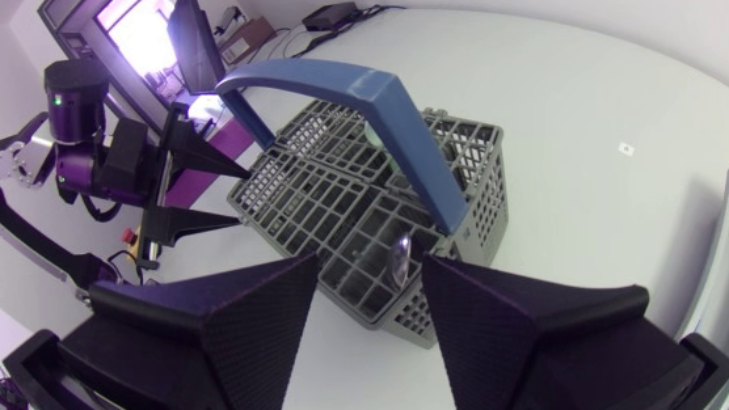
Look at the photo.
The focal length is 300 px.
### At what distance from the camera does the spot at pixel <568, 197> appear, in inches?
I'd say 9.5 in.

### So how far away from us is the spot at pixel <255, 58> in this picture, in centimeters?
Depth: 117.4 cm.

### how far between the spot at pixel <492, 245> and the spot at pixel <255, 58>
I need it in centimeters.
~131.8 cm

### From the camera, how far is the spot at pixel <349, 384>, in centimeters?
Somewhere near 24.0 cm.

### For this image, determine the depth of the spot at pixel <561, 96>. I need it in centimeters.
30.8 cm.

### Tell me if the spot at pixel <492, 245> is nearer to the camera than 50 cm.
Yes

